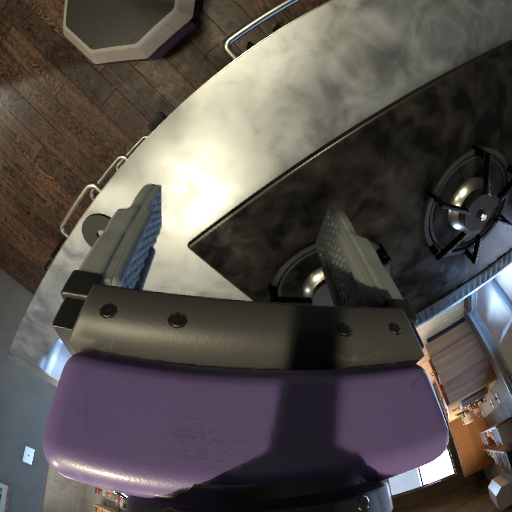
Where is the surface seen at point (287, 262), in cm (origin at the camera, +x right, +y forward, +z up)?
(4.4, 37.3, -0.9)

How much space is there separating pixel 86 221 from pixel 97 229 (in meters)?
0.020

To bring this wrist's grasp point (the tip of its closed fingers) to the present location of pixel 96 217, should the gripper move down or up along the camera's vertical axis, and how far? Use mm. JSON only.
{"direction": "up", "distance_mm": 30}

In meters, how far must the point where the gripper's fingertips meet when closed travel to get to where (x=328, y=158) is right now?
0.184

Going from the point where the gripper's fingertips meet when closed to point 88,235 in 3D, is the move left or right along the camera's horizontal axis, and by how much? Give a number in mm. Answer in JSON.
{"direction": "left", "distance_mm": 239}

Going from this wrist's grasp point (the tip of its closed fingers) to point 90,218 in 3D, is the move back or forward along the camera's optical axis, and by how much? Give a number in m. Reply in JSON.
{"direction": "forward", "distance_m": 0.168}

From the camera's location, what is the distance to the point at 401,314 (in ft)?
0.246

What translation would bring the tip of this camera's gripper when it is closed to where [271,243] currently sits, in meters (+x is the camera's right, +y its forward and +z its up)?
(0.028, 0.207, -0.006)

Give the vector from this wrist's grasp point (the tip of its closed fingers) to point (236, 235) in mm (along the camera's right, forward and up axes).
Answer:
(-18, 196, 3)

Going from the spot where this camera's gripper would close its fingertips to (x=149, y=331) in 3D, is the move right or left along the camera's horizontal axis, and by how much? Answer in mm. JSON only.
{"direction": "left", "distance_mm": 17}

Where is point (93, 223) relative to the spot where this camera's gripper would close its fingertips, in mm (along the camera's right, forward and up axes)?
(-222, 174, 22)

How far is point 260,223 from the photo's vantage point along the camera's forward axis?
0.338m

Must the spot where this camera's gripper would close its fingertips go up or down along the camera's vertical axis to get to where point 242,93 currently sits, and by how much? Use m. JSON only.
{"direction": "up", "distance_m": 0.148}

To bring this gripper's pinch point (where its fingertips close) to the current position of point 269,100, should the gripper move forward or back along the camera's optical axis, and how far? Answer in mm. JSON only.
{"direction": "forward", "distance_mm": 100}

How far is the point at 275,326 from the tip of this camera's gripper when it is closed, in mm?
97

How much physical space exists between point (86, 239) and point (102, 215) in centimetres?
5.6

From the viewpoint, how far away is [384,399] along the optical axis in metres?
0.050

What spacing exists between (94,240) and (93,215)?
44 mm

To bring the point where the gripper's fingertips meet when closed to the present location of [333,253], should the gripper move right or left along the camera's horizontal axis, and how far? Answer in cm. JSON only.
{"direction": "right", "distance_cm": 4.8}

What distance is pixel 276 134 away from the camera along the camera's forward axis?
0.277 metres
